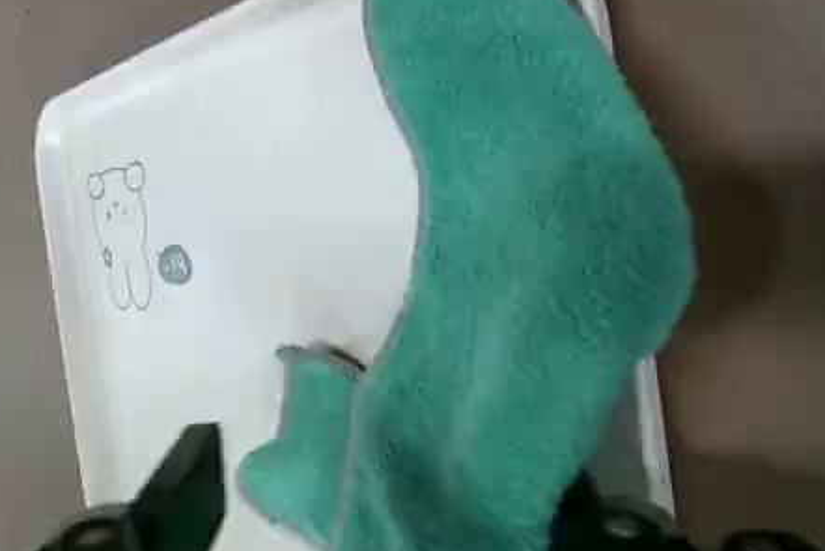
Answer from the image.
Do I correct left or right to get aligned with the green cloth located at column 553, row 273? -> right
